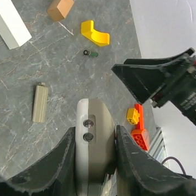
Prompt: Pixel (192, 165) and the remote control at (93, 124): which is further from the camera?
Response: Pixel (192, 165)

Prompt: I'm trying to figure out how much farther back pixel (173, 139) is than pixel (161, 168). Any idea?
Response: 78.3 cm

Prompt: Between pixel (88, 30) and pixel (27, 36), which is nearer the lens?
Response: Pixel (27, 36)

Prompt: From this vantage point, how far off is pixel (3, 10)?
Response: 30.2 cm

